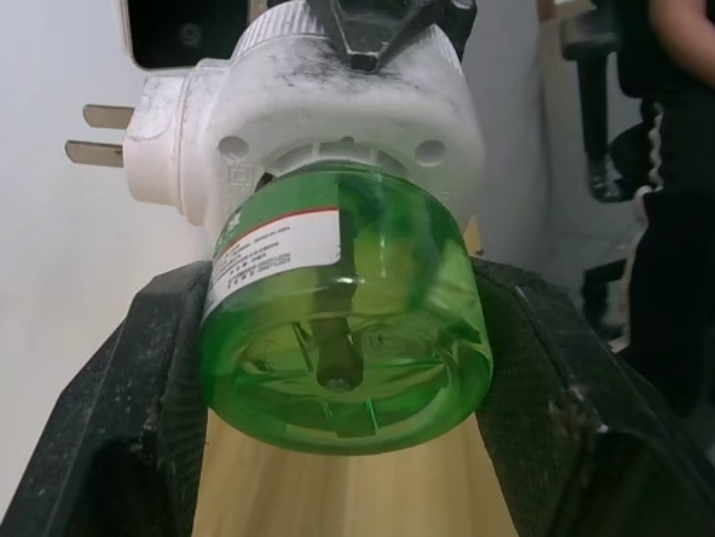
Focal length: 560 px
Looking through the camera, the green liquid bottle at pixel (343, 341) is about 75 mm away.
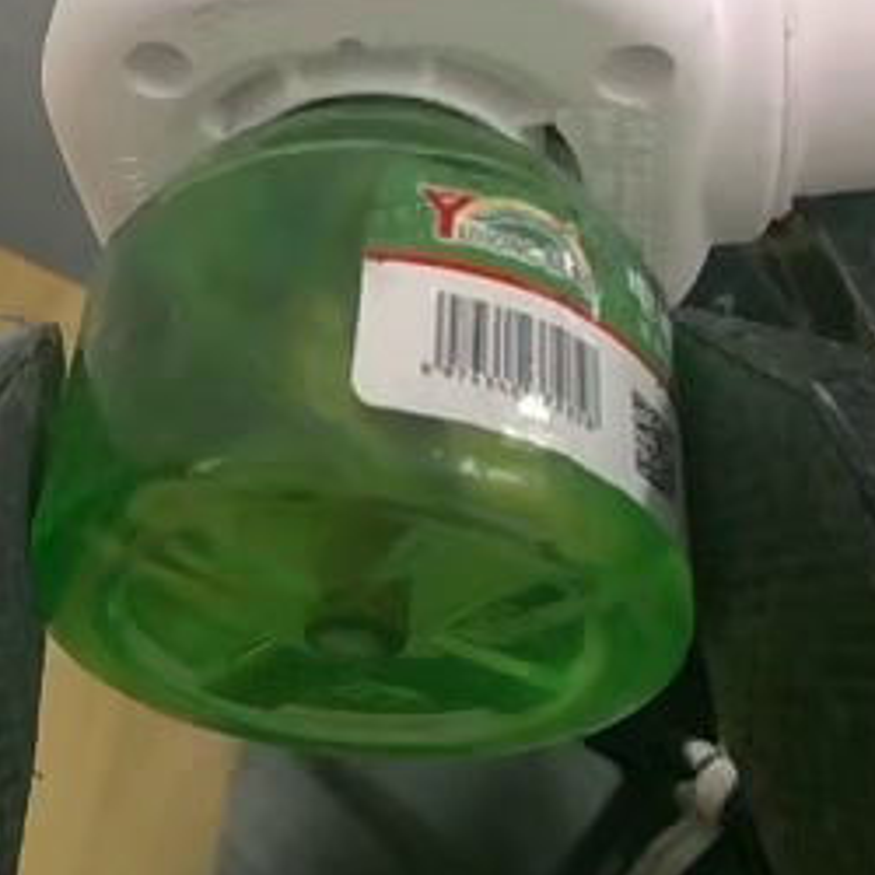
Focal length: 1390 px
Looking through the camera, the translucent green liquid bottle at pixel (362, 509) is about 78 mm away.
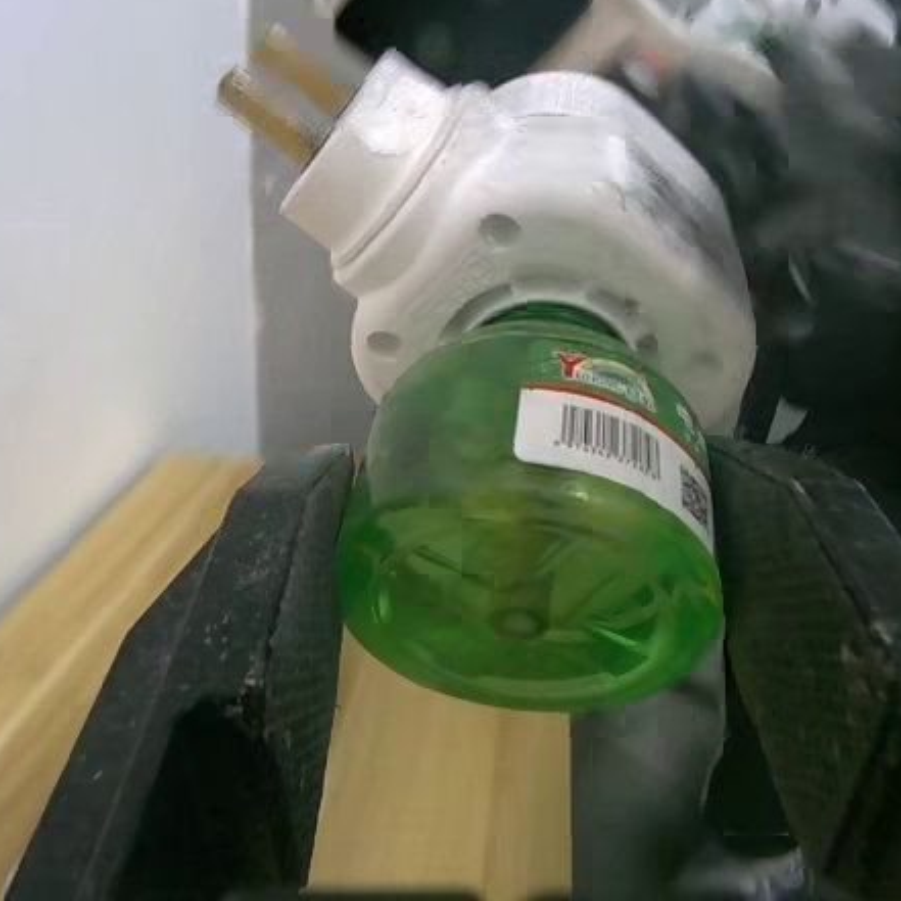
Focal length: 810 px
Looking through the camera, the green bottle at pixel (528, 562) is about 81 mm away.
